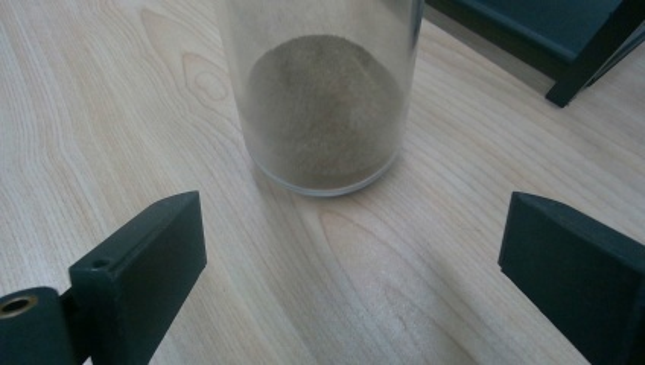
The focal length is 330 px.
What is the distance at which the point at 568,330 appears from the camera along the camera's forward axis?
0.065 metres

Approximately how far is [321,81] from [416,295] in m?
0.069

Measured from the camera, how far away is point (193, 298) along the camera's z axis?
0.103 metres

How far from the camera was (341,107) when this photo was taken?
8.7 cm

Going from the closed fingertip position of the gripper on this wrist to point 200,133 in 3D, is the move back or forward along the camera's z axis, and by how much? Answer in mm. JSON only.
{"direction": "forward", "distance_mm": 22}

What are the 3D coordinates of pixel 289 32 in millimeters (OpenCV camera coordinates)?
(-7, -33, 72)

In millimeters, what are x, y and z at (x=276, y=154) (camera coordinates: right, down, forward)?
(-14, -8, 101)

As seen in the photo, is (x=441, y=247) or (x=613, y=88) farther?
(x=613, y=88)

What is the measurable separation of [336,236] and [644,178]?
0.111 meters

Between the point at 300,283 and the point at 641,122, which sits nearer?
the point at 300,283

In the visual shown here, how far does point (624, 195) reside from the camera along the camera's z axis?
4.49 inches

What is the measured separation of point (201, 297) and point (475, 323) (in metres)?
0.083

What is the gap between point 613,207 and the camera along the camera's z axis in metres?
0.112

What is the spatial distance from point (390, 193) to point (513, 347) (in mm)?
58

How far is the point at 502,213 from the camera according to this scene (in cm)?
11.3

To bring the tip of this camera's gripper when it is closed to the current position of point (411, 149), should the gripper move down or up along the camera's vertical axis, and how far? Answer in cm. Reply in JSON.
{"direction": "up", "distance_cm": 1.9}

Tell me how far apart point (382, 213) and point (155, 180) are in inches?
3.36

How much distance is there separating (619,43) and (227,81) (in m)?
0.146

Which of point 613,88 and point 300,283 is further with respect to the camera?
point 613,88

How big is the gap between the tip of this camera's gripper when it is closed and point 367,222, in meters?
0.010

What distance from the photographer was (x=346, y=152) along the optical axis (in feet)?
0.318

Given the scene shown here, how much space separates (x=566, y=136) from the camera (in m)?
0.127

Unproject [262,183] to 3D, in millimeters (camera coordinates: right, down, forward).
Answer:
(-22, 0, 123)

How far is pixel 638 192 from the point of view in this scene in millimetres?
114

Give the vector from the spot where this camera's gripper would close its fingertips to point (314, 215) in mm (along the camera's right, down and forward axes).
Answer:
(-12, 5, 3)
